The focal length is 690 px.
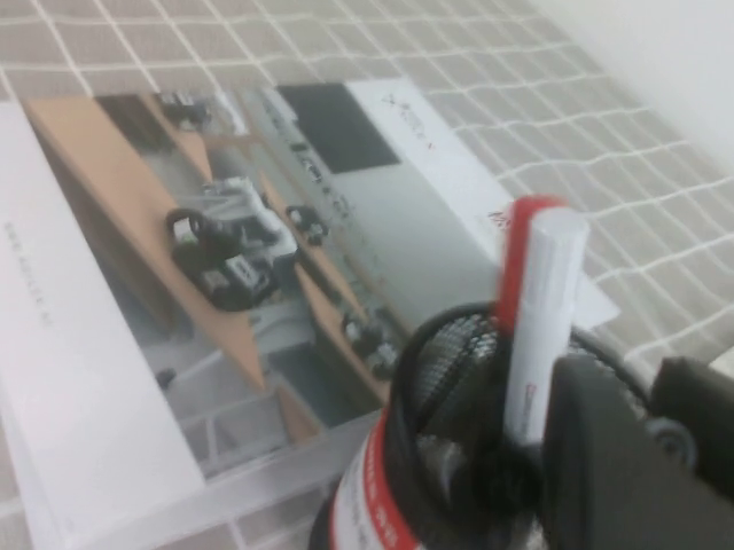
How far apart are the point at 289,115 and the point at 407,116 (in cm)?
8.2

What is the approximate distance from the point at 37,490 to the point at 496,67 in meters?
0.474

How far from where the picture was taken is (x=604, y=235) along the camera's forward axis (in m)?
0.450

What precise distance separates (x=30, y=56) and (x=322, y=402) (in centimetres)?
27.2

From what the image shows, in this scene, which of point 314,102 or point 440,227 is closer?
point 440,227

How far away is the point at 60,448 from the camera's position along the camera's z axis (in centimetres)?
23.1

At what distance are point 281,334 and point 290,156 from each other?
12.0cm

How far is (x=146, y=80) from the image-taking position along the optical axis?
0.413 m

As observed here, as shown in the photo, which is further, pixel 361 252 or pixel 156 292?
pixel 361 252

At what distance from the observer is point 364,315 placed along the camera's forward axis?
0.311 meters

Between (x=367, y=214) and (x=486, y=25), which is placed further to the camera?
(x=486, y=25)

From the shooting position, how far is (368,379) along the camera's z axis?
0.942ft

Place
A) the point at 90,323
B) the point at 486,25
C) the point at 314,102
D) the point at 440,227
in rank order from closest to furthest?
1. the point at 90,323
2. the point at 440,227
3. the point at 314,102
4. the point at 486,25

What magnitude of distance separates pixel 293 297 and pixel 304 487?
0.082 meters

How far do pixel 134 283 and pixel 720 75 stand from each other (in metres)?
0.522

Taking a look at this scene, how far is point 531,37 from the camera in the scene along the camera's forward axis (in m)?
0.639

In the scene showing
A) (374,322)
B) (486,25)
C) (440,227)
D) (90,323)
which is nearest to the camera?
(90,323)

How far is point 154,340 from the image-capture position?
0.268 metres

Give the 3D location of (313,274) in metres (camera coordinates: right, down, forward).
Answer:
(-0.020, -0.004, 0.317)

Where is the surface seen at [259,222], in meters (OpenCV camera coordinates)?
(-0.047, -0.028, 0.329)

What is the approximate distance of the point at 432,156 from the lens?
0.415 m

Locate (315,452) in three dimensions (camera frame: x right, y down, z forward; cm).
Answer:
(-1.6, 6.4, 26.2)

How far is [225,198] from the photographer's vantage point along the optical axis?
332 millimetres
